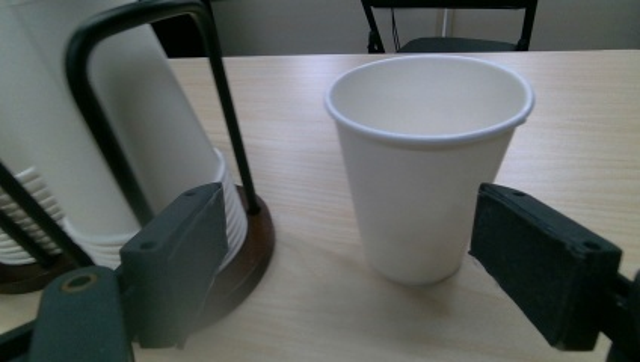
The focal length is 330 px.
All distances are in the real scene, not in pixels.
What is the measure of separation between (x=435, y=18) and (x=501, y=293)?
54.66 inches

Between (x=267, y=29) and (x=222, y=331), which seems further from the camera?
(x=267, y=29)

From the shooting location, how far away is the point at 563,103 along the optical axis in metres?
0.280

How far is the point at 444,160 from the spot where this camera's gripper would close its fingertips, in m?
0.034

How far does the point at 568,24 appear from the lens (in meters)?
1.162

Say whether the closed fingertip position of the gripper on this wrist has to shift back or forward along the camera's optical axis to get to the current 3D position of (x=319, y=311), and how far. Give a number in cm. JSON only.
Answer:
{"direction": "forward", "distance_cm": 4.4}

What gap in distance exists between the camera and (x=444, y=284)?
15.9cm

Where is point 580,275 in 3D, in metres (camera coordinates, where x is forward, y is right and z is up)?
(0.061, 0.049, -0.018)

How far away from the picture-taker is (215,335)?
0.153 m

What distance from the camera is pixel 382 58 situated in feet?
1.407

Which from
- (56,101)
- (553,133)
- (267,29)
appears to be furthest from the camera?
(267,29)

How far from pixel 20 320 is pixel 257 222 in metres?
0.133

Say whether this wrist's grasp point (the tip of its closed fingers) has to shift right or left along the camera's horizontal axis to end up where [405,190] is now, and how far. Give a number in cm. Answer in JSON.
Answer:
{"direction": "right", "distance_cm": 2.2}

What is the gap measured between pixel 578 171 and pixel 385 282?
154mm

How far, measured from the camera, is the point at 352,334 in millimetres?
145

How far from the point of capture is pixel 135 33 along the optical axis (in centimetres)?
11.6

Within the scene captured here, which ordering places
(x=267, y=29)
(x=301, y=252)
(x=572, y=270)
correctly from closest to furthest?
(x=572, y=270) < (x=301, y=252) < (x=267, y=29)

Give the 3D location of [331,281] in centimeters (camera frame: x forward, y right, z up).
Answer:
(16.9, 0.6, -5.2)

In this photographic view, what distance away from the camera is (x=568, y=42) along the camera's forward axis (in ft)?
3.918

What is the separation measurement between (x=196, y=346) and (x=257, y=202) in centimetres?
8.6

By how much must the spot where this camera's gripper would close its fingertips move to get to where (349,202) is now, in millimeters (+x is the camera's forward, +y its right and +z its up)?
(102, 11, -8)

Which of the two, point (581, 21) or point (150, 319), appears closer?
point (150, 319)

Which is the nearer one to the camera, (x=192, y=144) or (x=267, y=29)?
(x=192, y=144)

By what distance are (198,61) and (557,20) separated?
128.5 centimetres

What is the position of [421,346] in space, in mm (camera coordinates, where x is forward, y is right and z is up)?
(137, 43, -70)

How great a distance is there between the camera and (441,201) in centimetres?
11.7

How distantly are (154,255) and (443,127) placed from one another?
0.137m
